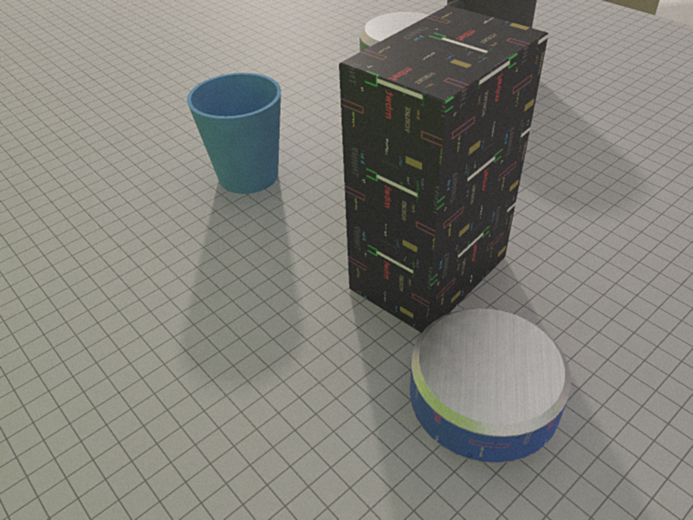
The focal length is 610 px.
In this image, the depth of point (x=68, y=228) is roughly 48.1 cm.
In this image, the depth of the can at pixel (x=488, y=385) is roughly 31.8 cm.
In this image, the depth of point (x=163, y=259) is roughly 45.0 cm.
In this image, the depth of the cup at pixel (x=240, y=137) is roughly 46.0 cm.
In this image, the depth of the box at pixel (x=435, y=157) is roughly 29.8 cm.
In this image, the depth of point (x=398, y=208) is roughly 33.8 cm.
